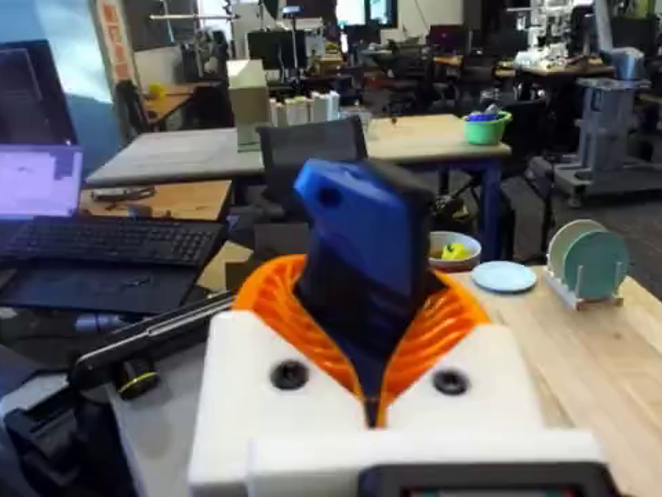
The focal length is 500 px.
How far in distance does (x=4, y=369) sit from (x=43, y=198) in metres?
1.401

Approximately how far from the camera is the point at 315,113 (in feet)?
8.019

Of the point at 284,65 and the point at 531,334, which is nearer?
the point at 531,334

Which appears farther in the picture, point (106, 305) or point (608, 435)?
point (106, 305)

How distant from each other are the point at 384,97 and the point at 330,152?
10.964 feet

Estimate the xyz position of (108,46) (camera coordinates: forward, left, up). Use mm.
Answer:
(2888, 1240, 1132)

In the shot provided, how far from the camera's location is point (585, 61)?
4136mm

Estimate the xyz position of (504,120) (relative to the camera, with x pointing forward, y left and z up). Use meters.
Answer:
(2.321, -0.817, 0.603)

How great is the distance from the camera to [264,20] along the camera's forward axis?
16.834 feet

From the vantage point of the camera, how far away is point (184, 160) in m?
2.350

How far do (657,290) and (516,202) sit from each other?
1314 mm

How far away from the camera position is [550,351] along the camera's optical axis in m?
0.707

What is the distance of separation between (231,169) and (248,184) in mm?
103

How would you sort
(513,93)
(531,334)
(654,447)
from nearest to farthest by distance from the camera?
(654,447), (531,334), (513,93)

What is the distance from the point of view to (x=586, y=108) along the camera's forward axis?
3.786 metres

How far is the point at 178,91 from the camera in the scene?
190.14 inches

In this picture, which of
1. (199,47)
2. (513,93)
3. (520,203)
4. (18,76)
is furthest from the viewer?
(199,47)

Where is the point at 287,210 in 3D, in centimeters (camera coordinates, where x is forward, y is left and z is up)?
(200.2, 16.9, 15.0)

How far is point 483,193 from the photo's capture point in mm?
2385

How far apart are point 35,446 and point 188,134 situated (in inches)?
108.05

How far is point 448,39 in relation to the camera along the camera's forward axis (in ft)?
18.525

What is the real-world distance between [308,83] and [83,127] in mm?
2155
